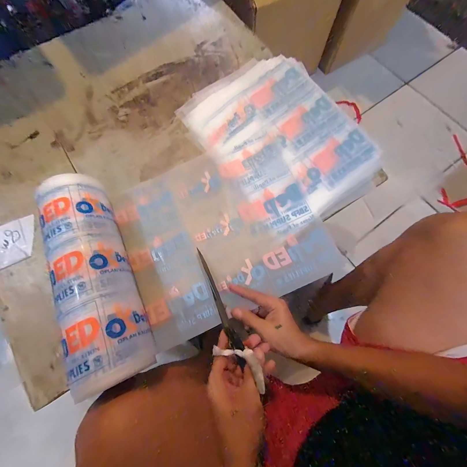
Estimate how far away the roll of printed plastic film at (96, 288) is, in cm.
35.6
